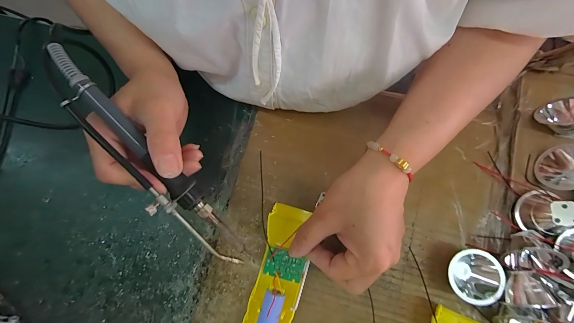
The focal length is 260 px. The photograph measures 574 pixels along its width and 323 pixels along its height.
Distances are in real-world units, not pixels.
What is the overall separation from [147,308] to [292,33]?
0.281 metres

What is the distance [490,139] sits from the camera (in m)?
0.275

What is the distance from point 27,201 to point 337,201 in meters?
0.316

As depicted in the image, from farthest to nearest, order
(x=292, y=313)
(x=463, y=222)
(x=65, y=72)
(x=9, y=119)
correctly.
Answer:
(x=9, y=119) → (x=463, y=222) → (x=292, y=313) → (x=65, y=72)

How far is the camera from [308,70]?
0.703 feet

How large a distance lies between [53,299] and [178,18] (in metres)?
0.286

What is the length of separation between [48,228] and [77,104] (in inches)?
6.90

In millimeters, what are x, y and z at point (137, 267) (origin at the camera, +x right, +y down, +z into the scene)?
(-150, 106, 266)

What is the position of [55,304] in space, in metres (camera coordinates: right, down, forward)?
(-0.223, 0.137, 0.254)

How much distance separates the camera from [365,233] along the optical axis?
190mm

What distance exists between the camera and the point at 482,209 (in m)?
0.262

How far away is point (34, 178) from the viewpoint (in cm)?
28.5

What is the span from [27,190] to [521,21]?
0.464 meters

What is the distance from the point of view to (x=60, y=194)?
0.283m

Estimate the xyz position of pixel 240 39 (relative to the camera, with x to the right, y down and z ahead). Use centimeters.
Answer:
(-3.6, -9.4, 20.4)

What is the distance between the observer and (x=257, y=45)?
0.196m

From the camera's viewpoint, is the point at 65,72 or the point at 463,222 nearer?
the point at 65,72

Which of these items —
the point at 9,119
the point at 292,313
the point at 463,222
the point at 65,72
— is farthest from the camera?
the point at 9,119

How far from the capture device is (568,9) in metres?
0.169

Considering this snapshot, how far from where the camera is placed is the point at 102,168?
18.5cm

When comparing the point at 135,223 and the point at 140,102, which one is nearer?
the point at 140,102

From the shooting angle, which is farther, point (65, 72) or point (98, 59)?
point (98, 59)

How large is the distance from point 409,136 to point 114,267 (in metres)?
0.302
